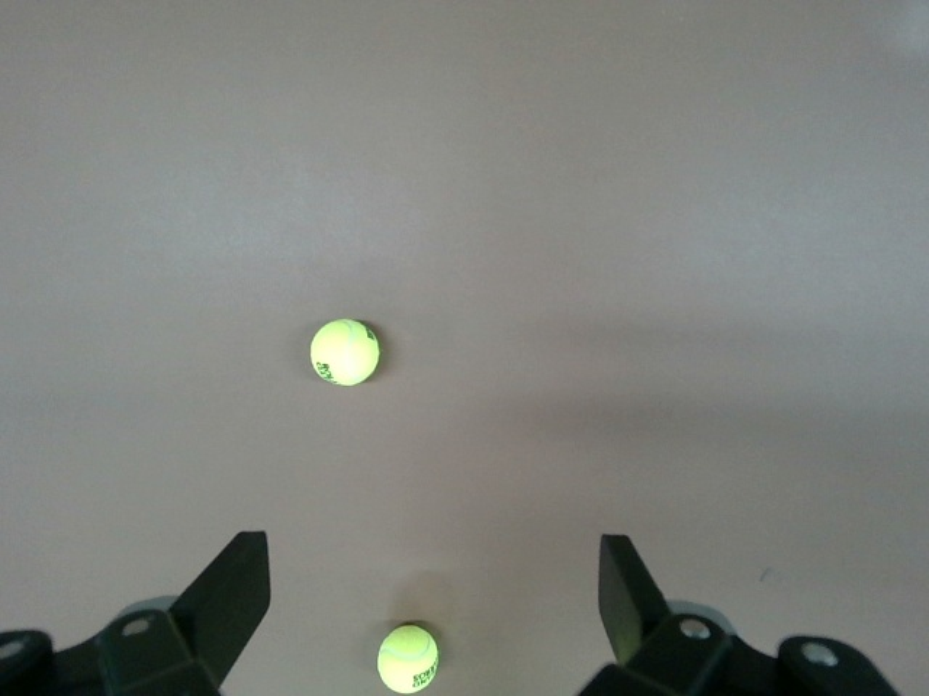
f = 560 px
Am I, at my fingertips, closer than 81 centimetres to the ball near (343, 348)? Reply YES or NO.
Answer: YES.
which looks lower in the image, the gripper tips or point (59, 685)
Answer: Point (59, 685).
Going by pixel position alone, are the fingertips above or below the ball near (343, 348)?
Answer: Below.
